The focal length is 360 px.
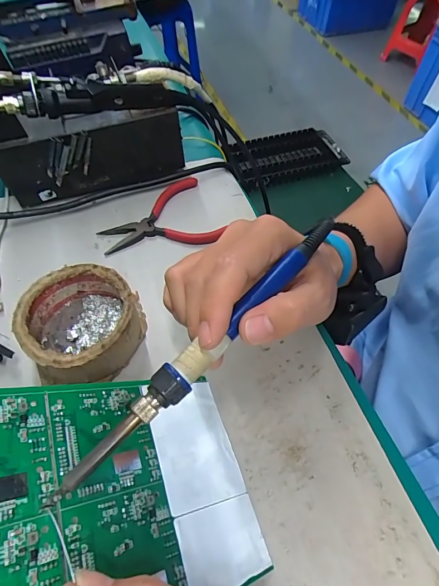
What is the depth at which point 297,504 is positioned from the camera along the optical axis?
238mm

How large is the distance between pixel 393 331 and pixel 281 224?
0.21 metres

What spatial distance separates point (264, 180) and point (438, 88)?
1.46m

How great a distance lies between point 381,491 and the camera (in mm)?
242

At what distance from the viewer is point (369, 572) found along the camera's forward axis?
0.22 metres

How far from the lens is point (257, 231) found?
0.21 m

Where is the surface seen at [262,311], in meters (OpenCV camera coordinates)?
(0.023, 0.010, 0.193)

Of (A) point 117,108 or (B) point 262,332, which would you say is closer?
(B) point 262,332

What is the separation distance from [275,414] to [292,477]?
4.3 centimetres

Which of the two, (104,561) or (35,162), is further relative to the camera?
(35,162)

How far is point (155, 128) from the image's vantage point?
1.177ft

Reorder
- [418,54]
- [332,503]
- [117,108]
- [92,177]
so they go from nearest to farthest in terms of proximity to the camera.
[332,503]
[117,108]
[92,177]
[418,54]

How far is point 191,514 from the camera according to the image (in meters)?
0.21

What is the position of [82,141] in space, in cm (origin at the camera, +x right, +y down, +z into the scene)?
(-12.7, -14.0, 33.2)

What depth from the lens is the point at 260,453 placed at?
0.25 m

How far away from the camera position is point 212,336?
180mm

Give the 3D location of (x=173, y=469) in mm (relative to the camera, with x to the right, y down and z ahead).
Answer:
(-28, 107, 218)

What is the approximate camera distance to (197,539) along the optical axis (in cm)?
20.1

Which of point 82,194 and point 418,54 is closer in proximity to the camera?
point 82,194

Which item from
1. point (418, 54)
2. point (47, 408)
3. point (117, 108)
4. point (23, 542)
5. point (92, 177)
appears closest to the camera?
point (23, 542)

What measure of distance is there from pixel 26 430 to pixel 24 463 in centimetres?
1.6

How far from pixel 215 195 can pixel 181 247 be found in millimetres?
82

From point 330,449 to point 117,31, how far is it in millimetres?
485
